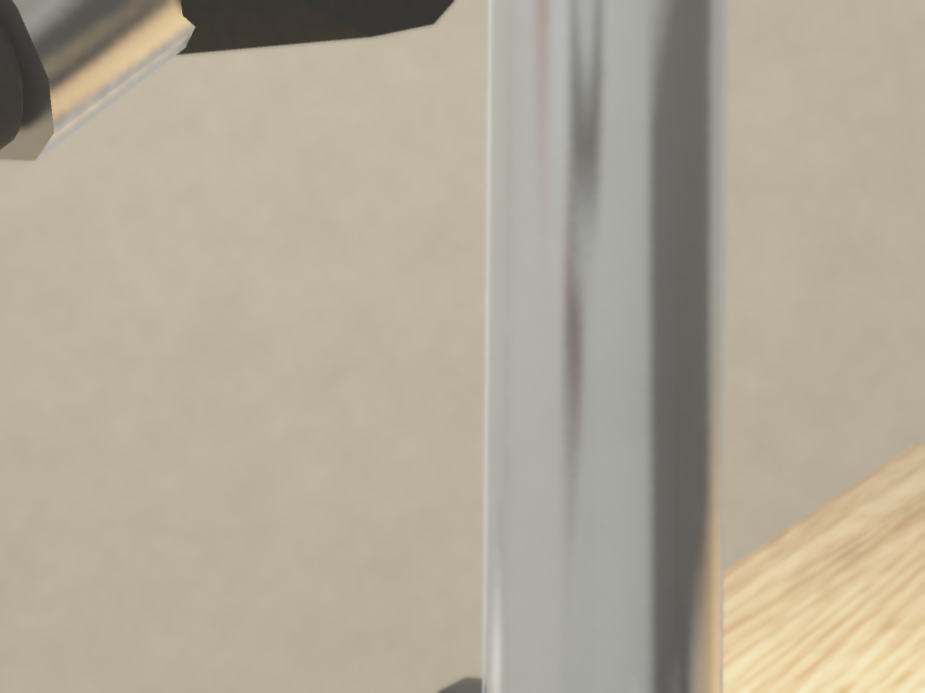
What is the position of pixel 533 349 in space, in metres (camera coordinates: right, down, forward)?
(0.020, 0.001, 0.784)

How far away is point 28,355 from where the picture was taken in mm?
2891

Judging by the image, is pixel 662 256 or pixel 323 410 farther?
pixel 323 410

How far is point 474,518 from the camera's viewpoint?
2.989 m

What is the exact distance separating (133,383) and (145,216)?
0.584 feet

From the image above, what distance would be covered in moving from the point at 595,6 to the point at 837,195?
7.368 feet

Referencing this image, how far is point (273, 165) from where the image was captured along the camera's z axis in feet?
9.507

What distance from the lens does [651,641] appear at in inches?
30.59

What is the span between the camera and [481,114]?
115.02 inches

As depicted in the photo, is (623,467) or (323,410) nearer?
(623,467)

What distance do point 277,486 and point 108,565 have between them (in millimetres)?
198

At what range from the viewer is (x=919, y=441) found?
305.0cm

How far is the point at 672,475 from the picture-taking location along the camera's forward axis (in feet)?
2.558

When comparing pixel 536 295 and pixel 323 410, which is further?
pixel 323 410

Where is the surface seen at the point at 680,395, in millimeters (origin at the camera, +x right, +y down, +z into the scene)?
(62, 14, 782)

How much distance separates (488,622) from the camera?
2.617ft

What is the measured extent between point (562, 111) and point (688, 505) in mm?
117

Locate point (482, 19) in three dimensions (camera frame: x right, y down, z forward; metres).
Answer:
(0.021, -0.344, 2.906)

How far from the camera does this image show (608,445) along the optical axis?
776mm

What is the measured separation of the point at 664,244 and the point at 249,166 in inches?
84.20

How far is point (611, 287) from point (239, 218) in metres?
2.146
